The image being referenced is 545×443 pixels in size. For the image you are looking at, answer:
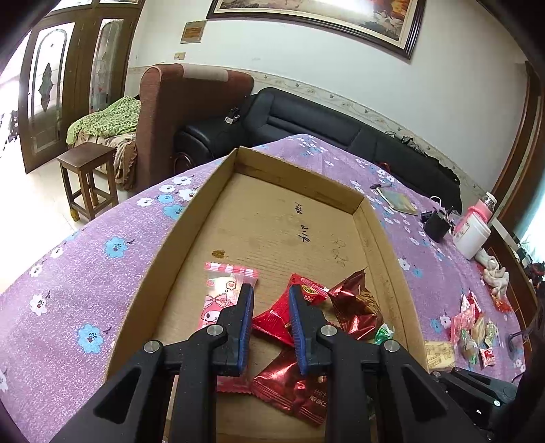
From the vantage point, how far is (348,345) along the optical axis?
0.068m

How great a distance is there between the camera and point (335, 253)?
226mm

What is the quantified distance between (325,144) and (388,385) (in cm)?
68.5

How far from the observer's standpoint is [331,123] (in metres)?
1.276

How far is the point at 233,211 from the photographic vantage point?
22.5cm

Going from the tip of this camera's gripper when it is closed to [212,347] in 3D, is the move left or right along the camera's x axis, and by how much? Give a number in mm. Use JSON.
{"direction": "left", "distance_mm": 22}

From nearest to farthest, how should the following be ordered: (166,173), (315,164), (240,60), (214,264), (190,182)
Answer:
1. (214,264)
2. (190,182)
3. (315,164)
4. (166,173)
5. (240,60)

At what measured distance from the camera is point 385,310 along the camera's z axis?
179mm

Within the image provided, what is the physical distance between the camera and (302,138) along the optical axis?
1.858 ft

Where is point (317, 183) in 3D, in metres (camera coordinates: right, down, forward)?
(0.070, -0.074, 0.291)

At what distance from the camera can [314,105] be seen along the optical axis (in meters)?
1.304

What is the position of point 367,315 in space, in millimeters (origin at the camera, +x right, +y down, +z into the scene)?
(75, 62, 140)

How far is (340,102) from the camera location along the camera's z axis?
1.350m

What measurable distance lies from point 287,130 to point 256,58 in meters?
0.851

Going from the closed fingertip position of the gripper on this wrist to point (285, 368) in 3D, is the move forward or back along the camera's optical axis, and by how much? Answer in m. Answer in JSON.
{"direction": "back", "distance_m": 0.024}

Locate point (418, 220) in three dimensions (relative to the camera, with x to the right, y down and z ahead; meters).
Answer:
(0.365, -0.035, 0.415)

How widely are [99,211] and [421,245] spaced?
149.7 cm

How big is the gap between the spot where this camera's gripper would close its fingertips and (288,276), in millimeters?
54

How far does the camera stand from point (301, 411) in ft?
0.296

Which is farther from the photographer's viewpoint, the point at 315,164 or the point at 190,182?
the point at 315,164

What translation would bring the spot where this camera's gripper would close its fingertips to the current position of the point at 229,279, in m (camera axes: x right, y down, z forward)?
(-0.031, 0.000, 0.026)

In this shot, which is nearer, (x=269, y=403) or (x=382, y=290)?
(x=269, y=403)

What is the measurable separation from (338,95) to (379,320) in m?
1.730

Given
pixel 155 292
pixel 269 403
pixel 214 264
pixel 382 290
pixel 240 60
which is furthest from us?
pixel 240 60

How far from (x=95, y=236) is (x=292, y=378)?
197mm

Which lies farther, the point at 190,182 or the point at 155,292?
the point at 190,182

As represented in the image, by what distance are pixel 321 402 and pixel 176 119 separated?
1.364 meters
